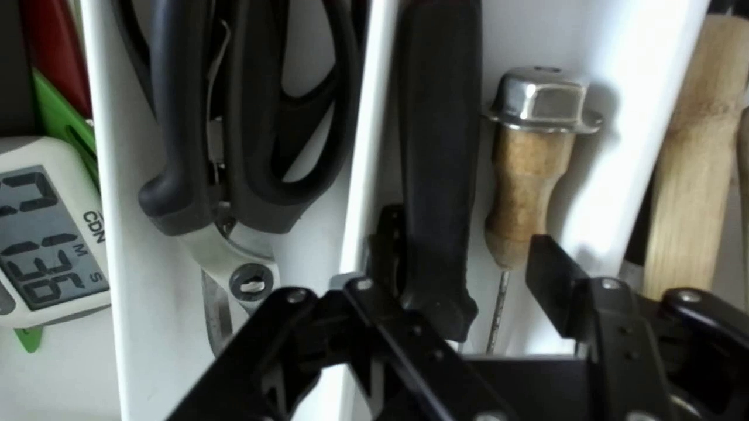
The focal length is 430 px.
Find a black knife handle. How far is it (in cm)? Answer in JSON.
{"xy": [442, 146], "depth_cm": 15.3}
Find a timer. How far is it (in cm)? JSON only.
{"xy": [50, 228], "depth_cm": 18.0}
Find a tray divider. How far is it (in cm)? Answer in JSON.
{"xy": [368, 128], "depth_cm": 14.8}
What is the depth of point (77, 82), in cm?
17.7
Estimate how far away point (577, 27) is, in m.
0.168
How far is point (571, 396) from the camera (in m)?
0.084
